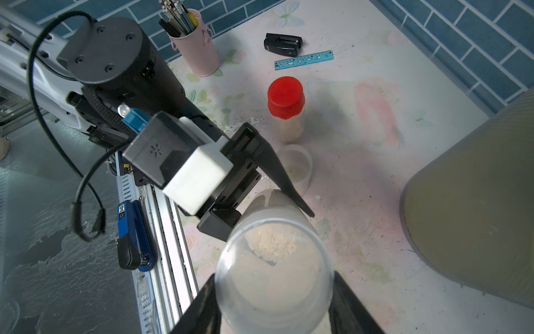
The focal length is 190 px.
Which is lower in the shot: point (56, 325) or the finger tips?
point (56, 325)
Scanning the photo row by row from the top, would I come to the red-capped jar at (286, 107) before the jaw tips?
yes
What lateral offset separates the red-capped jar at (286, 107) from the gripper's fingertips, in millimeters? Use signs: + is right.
28
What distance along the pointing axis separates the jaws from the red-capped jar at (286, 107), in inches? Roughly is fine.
11
